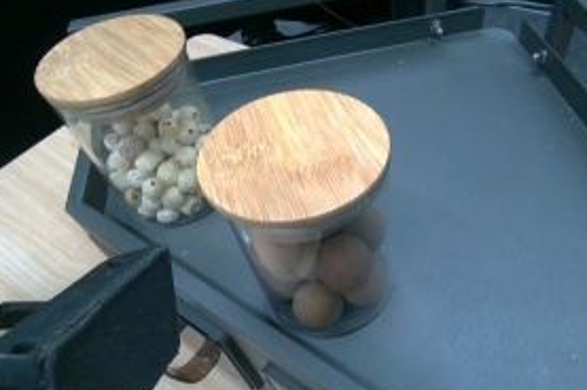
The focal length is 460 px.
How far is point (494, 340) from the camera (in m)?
0.196
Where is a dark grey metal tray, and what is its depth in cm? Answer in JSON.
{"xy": [473, 384], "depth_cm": 18.6}
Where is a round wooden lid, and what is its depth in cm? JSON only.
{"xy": [295, 151], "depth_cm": 15.5}
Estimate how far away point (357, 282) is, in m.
0.184
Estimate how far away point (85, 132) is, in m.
0.200
